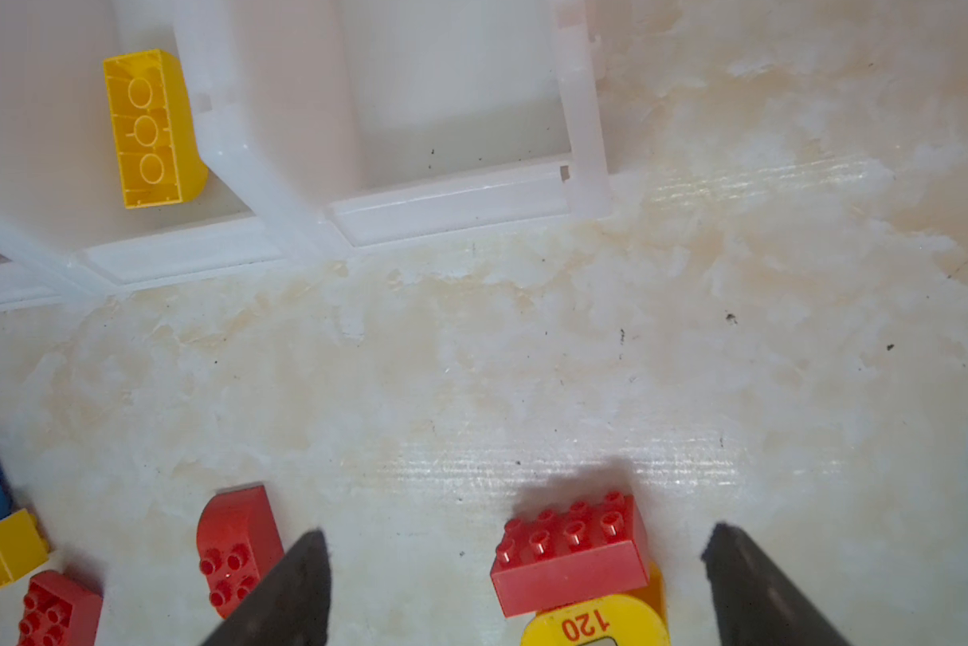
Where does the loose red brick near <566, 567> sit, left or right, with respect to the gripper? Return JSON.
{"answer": "right"}
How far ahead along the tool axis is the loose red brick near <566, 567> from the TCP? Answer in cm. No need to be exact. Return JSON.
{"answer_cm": 8}
